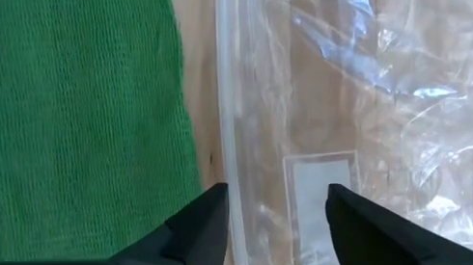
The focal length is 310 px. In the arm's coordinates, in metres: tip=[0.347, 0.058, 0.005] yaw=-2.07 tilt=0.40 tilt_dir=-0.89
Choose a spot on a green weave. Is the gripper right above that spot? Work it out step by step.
Green weave: at (68, 170)
Spot straight below the gripper: (271, 189)
Error right in the picture ≈ -0.075 m
Error up in the picture ≈ 0.009 m
Picture right, in the arm's axes = (cos(yaw), sin(yaw)) = (cos(-2.07), sin(-2.07)) = (-0.479, -0.878)
Picture up, in the arm's axes = (-sin(yaw), cos(yaw)) = (0.878, -0.479)
Move = error right × picture right + error up × picture up = -0.075 × (-0.479, -0.878) + 0.009 × (0.878, -0.479) = (0.044, 0.062) m
Target = tip + move = (0.347, 0.058) + (0.044, 0.062) = (0.391, 0.120) m
Distance to move = √(0.044² + 0.062²) = 0.076 m
Lined up (within 0.02 m)? 0.076 ≥ 0.02, so no
